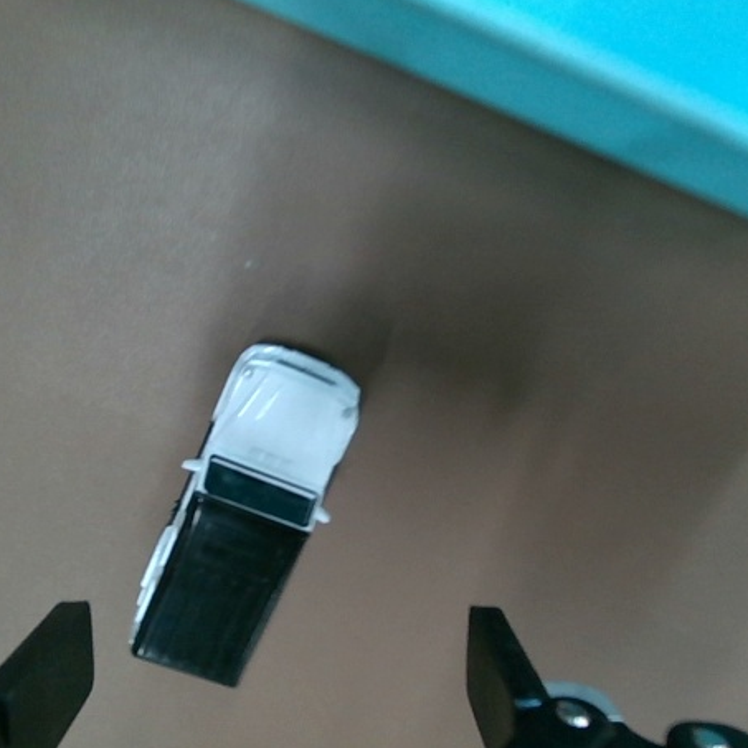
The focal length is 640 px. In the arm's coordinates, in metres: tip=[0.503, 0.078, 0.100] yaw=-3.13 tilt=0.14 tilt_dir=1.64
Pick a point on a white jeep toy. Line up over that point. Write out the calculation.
White jeep toy: at (266, 489)
Spot straight below the gripper: (292, 525)
Offset right in the picture: about -0.009 m
Offset up in the picture: about 0.010 m
Picture right, in the arm's axes = (cos(yaw), sin(yaw)) = (cos(-3.13), sin(-3.13)) = (-1.000, -0.012)
Picture up, in the arm's axes = (-sin(yaw), cos(yaw)) = (0.012, -1.000)
Move = offset right * picture right + offset up * picture up = -0.009 * (-1.000, -0.012) + 0.010 * (0.012, -1.000) = (0.009, -0.010) m
Goal = tip + move = (0.503, 0.078) + (0.009, -0.010) = (0.512, 0.068) m
Distance to move = sqrt(0.009^2 + (-0.010)^2) = 0.013 m
Already lined up (within 0.02 m)? 0.013 < 0.02, so yes
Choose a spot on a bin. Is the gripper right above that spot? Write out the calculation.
Bin: at (588, 76)
Spot straight below the gripper: (292, 525)
Offset right in the picture: about 0.070 m
Offset up in the picture: about 0.129 m
Picture right, in the arm's axes = (cos(yaw), sin(yaw)) = (cos(-3.13), sin(-3.13)) = (-1.000, -0.012)
Picture up, in the arm's axes = (-sin(yaw), cos(yaw)) = (0.012, -1.000)
Move = offset right * picture right + offset up * picture up = 0.070 * (-1.000, -0.012) + 0.129 * (0.012, -1.000) = (-0.068, -0.130) m
Goal = tip + move = (0.503, 0.078) + (-0.068, -0.130) = (0.435, -0.052) m
Distance to move = sqrt((-0.068)^2 + (-0.130)^2) = 0.147 m
Lined up (within 0.02 m)? 0.147 >= 0.02, so no
